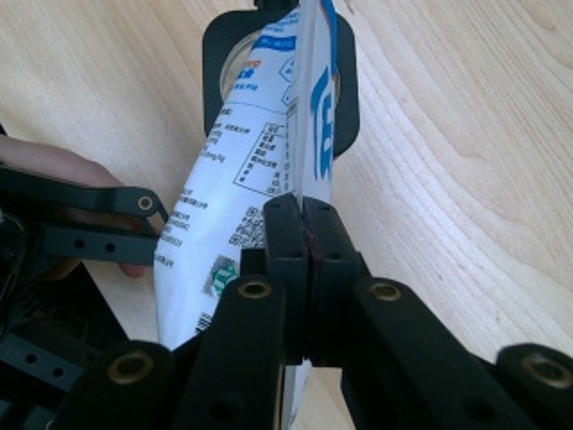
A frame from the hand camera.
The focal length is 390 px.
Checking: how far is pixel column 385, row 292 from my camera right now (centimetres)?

7.4

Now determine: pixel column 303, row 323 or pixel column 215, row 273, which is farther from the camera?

pixel column 215, row 273

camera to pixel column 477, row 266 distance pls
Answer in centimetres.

27.0

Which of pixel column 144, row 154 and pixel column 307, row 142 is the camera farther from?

pixel column 144, row 154

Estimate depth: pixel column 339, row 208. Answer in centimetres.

26.6

